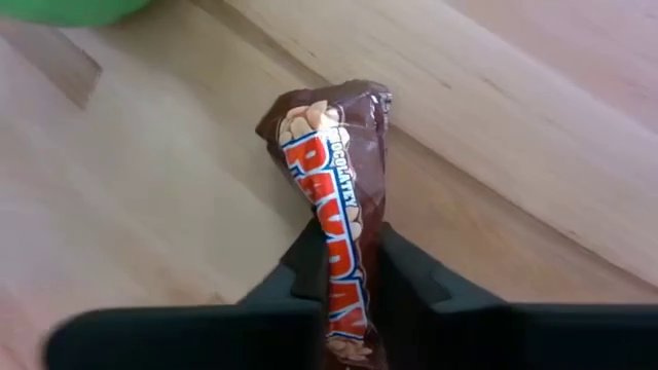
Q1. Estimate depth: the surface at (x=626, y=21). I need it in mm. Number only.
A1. 85

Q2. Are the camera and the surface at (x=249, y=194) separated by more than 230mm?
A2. no

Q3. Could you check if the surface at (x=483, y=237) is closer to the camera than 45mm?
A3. no

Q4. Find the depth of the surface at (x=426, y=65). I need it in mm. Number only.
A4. 100

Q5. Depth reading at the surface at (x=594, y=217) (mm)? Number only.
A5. 91

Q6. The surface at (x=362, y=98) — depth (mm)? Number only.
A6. 88

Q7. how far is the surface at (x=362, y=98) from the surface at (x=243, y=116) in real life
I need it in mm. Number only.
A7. 51

